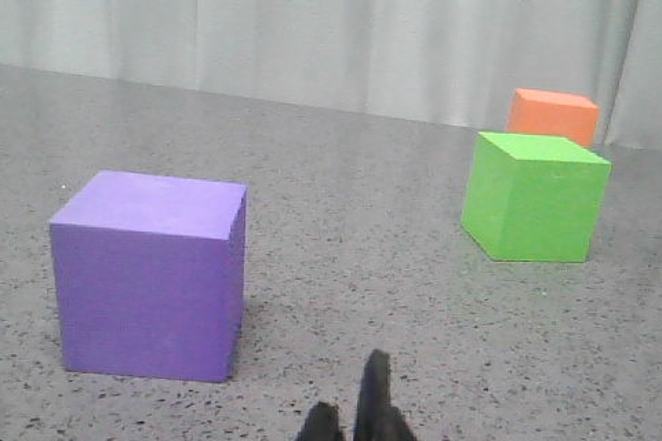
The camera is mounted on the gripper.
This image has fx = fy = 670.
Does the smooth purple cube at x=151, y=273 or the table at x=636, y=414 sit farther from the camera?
table
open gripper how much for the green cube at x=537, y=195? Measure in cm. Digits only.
8.1
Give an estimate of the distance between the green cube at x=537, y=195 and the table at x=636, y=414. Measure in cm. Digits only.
15.5
